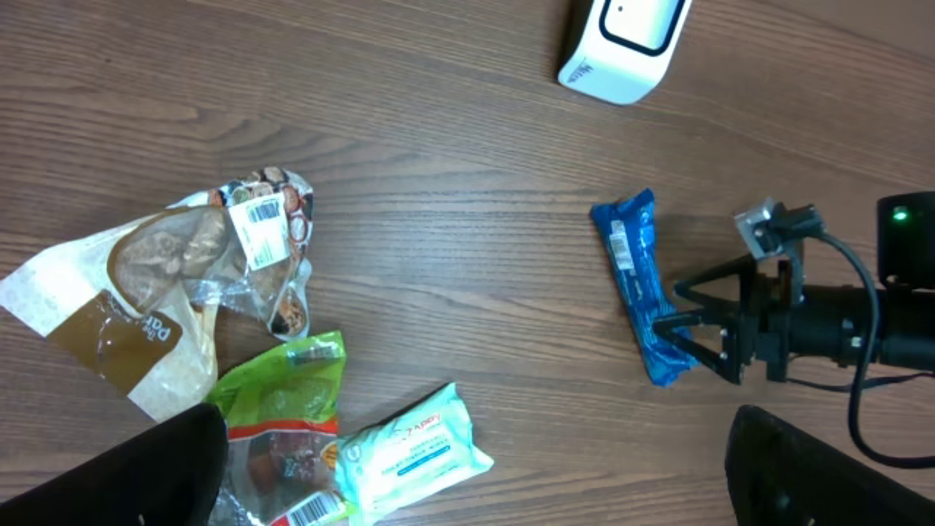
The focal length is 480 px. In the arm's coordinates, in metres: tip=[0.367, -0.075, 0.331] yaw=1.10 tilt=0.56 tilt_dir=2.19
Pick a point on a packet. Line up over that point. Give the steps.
Packet: pixel (414, 455)
Where the gripper would land: (360, 314)
Gap right in the picture ≈ 0.044 m
Gap up in the picture ≈ -0.118 m
Picture right, in the arm's axes = (cos(yaw), sin(yaw)) = (cos(1.10), sin(1.10)) = (0.454, 0.891)
Picture up, in the arm's axes = (-sin(yaw), cos(yaw)) = (-0.891, 0.454)
Move = gap right * picture right + gap up * picture up = 0.044 * (0.454, 0.891) + (-0.118) * (-0.891, 0.454) = (0.125, -0.014) m
Target = tip + move = (0.367, -0.075) + (0.125, -0.014) = (0.492, -0.089) m
Length of the move = sqrt(0.125^2 + (-0.014)^2) = 0.126 m
Already lined up (within 0.02 m)? 0.126 >= 0.02, so no
